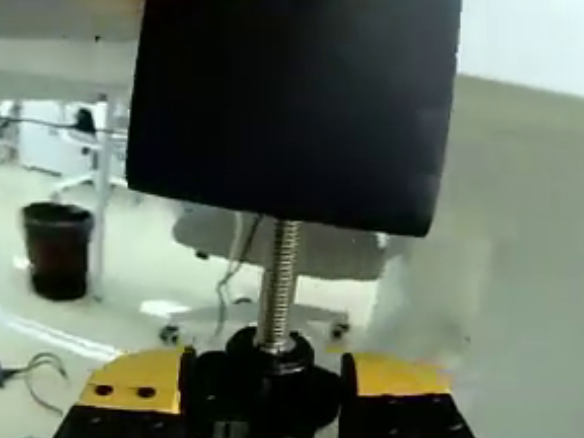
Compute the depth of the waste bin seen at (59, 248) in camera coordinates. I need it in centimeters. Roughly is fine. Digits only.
126
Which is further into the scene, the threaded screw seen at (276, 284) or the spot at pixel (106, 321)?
spot at pixel (106, 321)
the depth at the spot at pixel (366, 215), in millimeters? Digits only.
64
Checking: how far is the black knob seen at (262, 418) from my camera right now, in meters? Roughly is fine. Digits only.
0.09
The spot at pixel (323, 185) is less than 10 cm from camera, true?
yes
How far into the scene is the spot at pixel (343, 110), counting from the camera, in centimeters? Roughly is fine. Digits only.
6
